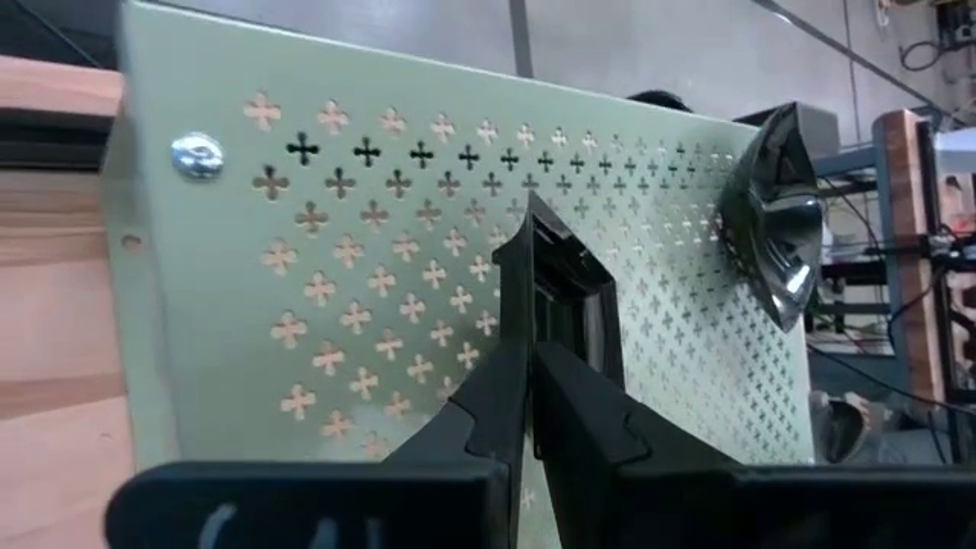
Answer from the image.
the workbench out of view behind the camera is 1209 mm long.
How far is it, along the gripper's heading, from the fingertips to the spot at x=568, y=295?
About 30 mm
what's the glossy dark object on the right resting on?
the pale green metal panel
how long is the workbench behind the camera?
the workbench is 1209 mm long.
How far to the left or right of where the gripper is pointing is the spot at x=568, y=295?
Right by 11 mm
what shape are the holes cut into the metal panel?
they're shaped like little crosses with rounded arms.
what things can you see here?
pale green metal panel, glossy dark objects, black gripper fingers, wood, cables
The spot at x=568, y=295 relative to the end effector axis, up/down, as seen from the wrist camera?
Up by 5 mm
